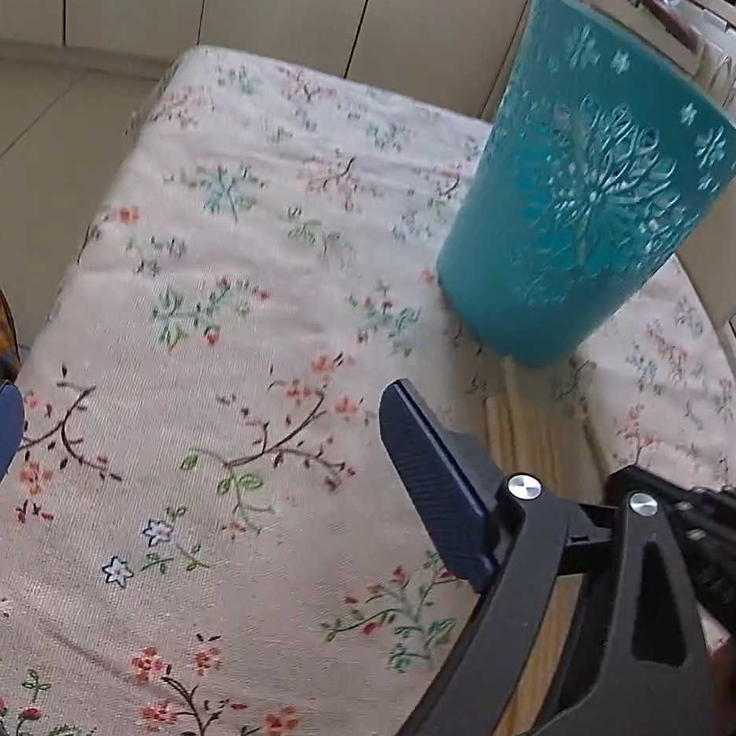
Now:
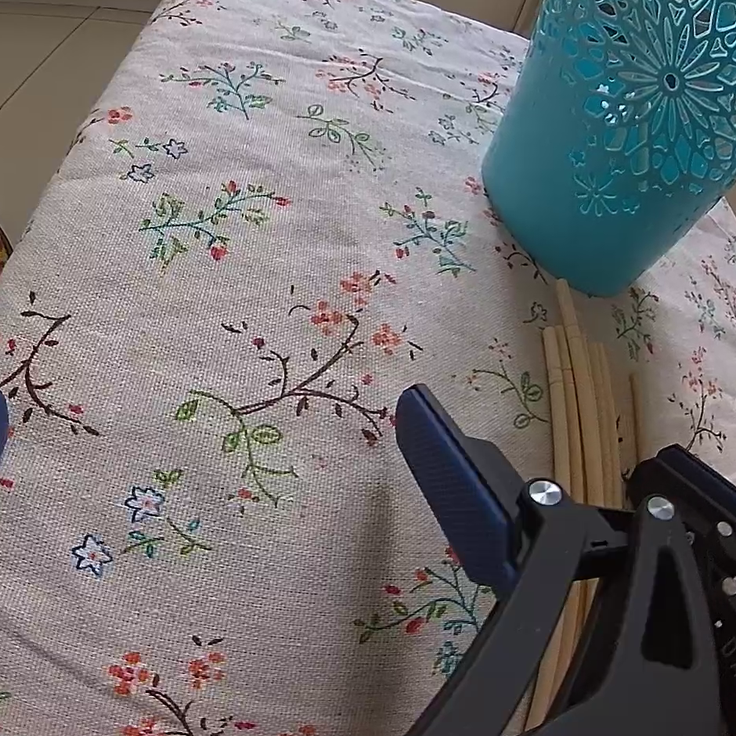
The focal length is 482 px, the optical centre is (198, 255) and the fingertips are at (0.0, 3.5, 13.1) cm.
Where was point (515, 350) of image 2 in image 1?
[457, 415]
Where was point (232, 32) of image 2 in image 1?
[225, 134]
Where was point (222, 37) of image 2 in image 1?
[216, 140]
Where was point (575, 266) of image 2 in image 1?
[515, 343]
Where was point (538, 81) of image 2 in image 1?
[484, 192]
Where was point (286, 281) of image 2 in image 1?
[267, 362]
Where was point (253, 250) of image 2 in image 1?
[240, 336]
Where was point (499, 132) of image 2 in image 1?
[453, 230]
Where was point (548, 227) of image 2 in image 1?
[491, 311]
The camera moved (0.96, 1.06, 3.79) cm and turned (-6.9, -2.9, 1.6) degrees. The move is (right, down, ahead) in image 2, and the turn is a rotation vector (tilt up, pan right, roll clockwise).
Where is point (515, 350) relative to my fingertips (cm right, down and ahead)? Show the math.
Match in image 1: (457, 415)
Lens distortion: too large to triangulate
Estimated depth ≈ 14.1 cm
Right of the camera ≈ 11.2 cm
Down from the camera ≈ 3.3 cm
From the fingertips = (right, down, depth) − fingertips = (11.2, 3.3, 14.1) − (0.0, 3.5, 13.1) = (11.2, -0.2, 1.0) cm
Between the fingers? no
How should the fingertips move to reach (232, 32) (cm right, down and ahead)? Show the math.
Match in image 1: (225, 134)
Lens distortion: too large to triangulate
Estimated depth ≈ 24.3 cm
Right of the camera ≈ 1.9 cm
Down from the camera ≈ -12.2 cm
From the fingertips = (right, down, depth) − fingertips = (1.9, -12.2, 24.3) − (0.0, 3.5, 13.1) = (1.9, -15.7, 11.2) cm
Between the fingers? no
